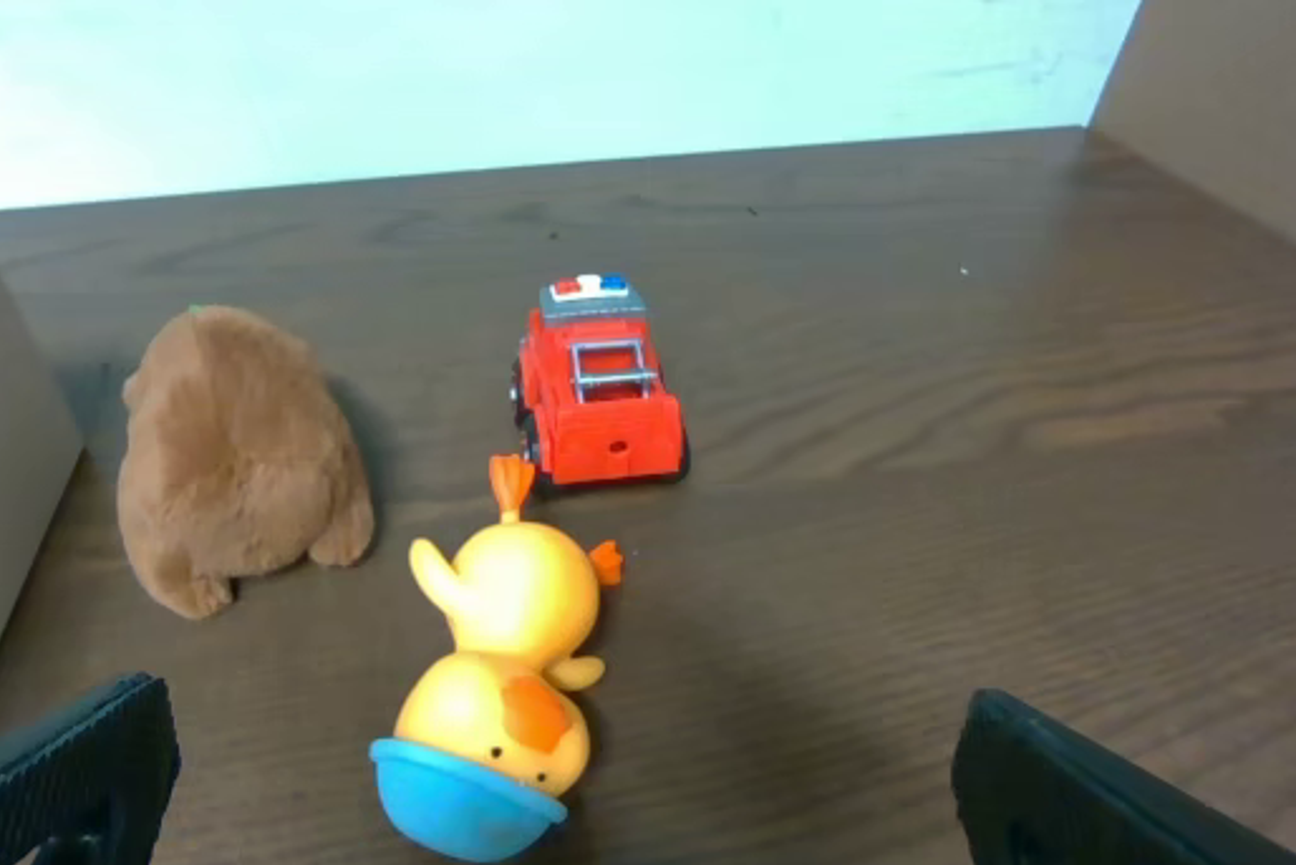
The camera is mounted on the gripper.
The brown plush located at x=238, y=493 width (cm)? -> 7.9 centimeters or so.
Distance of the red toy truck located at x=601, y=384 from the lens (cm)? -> That's 30.6 centimeters.
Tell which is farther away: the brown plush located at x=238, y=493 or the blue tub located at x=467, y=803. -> I'd go with the brown plush.
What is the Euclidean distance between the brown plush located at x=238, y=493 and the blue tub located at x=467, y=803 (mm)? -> I'd say 135 millimeters.
